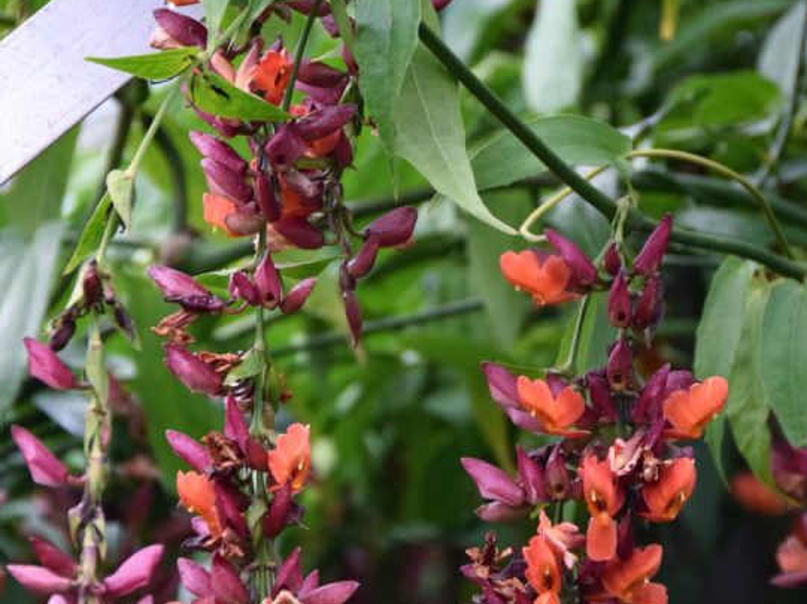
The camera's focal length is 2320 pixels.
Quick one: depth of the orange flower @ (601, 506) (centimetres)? about 62.9cm
